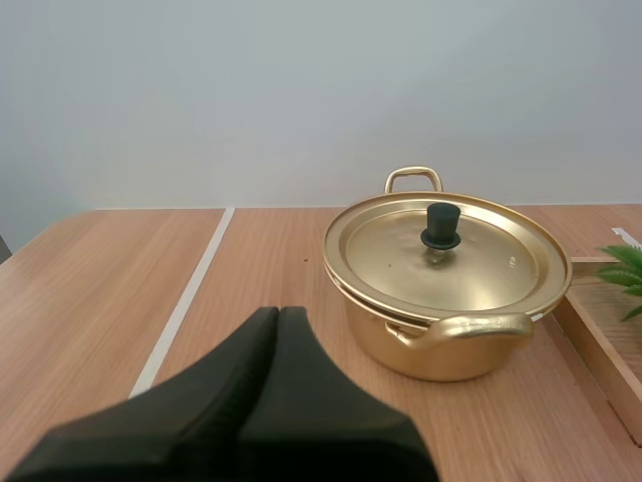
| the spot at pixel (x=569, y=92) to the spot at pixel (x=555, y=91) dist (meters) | 0.015 |
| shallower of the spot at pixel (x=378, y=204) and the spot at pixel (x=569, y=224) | spot at pixel (x=378, y=204) |
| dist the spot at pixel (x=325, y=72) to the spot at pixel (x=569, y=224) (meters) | 0.327 |
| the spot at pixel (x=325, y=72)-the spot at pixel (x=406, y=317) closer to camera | spot at pixel (x=406, y=317) |
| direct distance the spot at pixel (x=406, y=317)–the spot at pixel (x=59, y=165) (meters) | 0.482 |
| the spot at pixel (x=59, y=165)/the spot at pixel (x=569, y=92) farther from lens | spot at pixel (x=59, y=165) |
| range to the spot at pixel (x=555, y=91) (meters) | 0.418 |
